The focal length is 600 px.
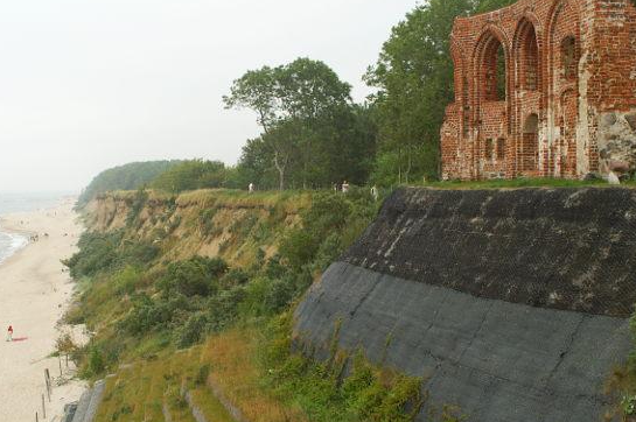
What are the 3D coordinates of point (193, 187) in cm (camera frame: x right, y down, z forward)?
(-1571, -301, 7492)

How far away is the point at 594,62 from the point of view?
55.2 ft

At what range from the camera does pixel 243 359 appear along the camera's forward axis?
19725mm

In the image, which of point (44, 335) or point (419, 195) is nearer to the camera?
point (419, 195)

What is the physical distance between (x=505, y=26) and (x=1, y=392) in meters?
28.3

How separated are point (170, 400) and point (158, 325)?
12240 millimetres

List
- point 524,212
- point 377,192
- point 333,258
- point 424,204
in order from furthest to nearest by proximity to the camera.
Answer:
point 377,192
point 333,258
point 424,204
point 524,212

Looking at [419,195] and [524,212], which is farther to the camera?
[419,195]

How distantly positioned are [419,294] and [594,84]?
7.62 meters

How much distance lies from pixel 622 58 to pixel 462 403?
10914mm

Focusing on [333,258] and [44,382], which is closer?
[333,258]

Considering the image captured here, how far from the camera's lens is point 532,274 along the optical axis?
12.7 meters

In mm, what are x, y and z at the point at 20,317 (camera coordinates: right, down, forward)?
(-22834, 8197, 45051)

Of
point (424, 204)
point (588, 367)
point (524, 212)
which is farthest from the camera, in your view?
point (424, 204)

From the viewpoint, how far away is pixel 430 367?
513 inches

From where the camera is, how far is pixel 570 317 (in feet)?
36.8

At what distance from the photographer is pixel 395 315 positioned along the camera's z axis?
15.6 meters

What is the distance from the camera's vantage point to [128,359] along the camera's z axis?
27.7 metres

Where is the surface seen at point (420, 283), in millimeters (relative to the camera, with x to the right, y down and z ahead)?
(2655, 1893, 15813)

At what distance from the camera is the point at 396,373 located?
544 inches

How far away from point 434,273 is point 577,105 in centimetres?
722

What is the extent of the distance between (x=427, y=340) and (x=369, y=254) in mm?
5931

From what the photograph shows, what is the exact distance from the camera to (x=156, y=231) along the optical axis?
5665 centimetres
